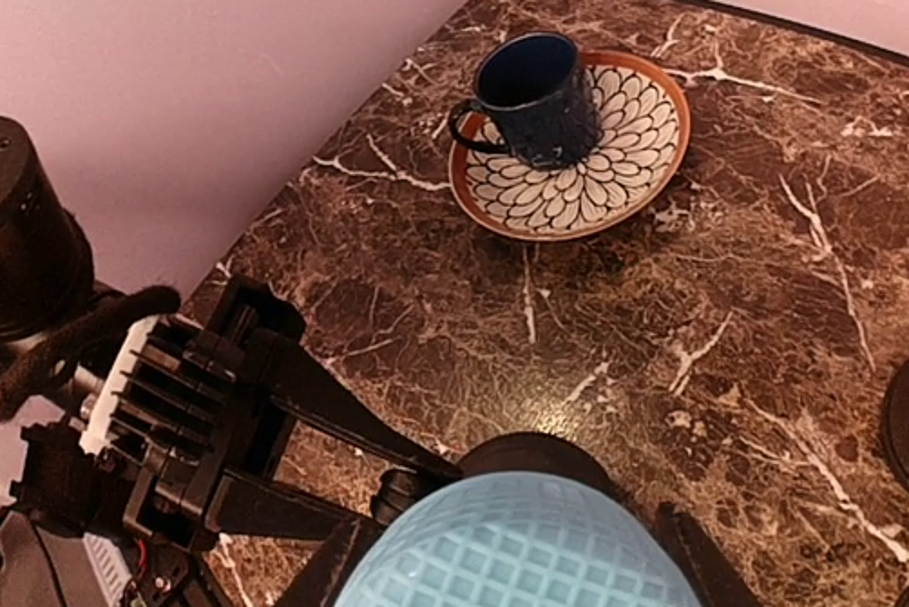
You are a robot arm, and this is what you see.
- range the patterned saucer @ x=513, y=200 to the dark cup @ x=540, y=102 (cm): 9.6
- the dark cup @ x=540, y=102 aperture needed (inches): 4.1
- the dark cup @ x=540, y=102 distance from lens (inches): 17.9
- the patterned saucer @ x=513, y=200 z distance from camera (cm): 51.6
